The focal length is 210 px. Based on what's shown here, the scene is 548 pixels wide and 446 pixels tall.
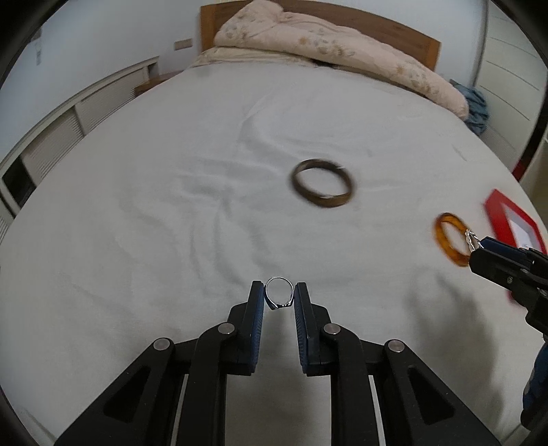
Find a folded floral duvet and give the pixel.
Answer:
(325, 47)

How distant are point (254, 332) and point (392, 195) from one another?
0.777 feet

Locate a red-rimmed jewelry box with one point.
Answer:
(503, 219)

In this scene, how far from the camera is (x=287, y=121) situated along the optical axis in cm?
34.4

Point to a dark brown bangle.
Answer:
(323,182)

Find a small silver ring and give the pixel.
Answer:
[279,292]

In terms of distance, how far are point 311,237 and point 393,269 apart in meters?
0.084

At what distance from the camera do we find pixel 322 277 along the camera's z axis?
16.8cm

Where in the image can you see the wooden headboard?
(393, 31)

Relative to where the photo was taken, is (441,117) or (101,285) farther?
(441,117)

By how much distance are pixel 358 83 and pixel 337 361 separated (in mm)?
998

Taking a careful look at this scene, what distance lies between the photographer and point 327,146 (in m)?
0.294

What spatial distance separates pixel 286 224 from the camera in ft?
0.653

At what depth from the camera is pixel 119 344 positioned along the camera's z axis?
11.8 cm

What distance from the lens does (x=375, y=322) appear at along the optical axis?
5.71 inches

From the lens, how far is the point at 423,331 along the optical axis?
0.449 feet

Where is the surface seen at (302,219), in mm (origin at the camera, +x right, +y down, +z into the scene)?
(23, -14, 204)

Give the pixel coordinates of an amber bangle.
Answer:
(451, 239)

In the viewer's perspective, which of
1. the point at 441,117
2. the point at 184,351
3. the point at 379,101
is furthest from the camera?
the point at 441,117

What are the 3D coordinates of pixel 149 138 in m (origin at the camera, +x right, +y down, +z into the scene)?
(-0.242, -0.179, 0.313)

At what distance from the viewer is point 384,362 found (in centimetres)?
6.1

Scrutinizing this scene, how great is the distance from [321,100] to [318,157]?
29.9 cm

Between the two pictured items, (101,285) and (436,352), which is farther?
(101,285)
